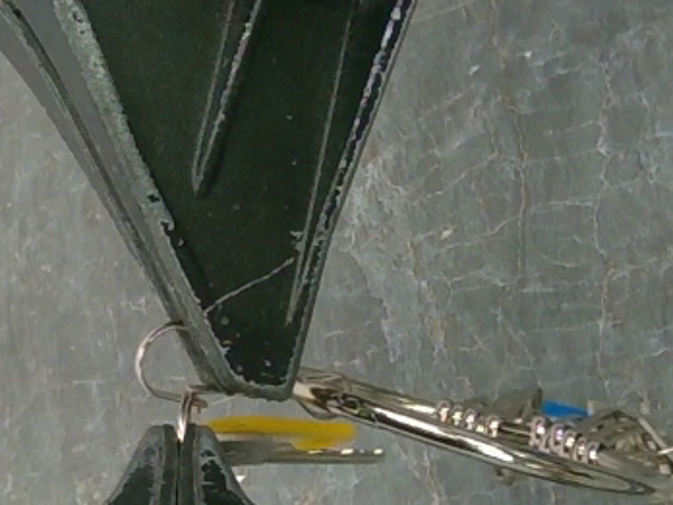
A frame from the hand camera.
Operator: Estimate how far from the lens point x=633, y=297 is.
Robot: roughly 12.9 in
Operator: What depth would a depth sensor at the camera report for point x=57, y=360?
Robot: roughly 20.5 in
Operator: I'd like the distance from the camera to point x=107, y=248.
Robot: roughly 20.2 in
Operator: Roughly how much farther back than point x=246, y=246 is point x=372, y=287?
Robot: roughly 10.1 in
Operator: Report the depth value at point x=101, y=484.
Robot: roughly 18.5 in
